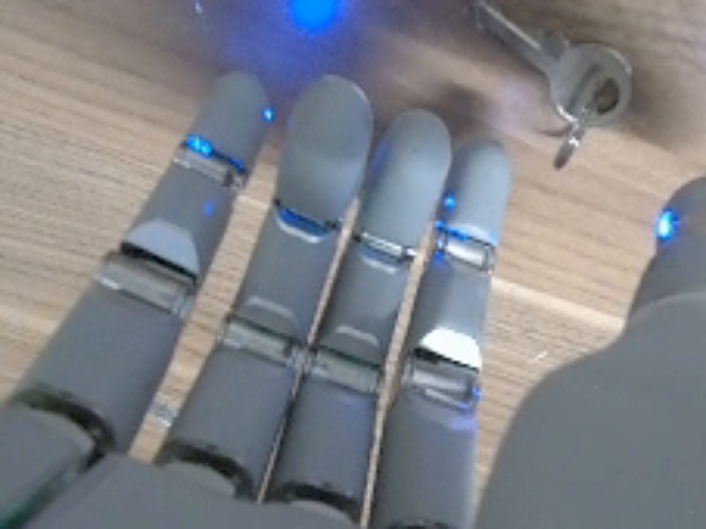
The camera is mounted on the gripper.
- how far is it pixel (657, 126) to pixel (312, 228)
Use cm.
- 9 cm
- Let me know the depth of the small metal key at (555, 66). Use cm.
- 16 cm
- camera to pixel (66, 200) distance pls
Use cm.
- 26 cm
- Give me the depth of pixel (48, 253). Use cm.
- 29 cm
- Compared with pixel (66, 244), is pixel (536, 362) farther from the camera? (yes/no)
- no
- In the actual world, the small metal key at (555, 66) is how far from pixel (536, 362)? Use cm.
- 10 cm
